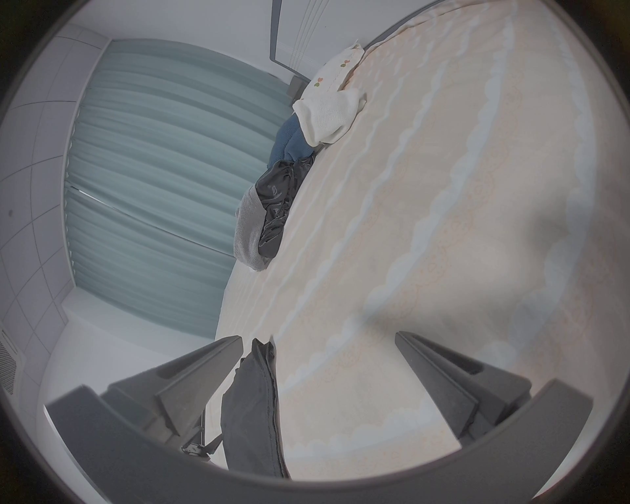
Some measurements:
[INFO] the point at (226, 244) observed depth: 63.5 in.
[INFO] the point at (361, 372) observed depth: 4.0 in.
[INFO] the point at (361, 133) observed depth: 8.9 in.
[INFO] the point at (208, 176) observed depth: 49.9 in.
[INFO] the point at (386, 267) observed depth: 4.7 in.
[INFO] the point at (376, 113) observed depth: 8.1 in.
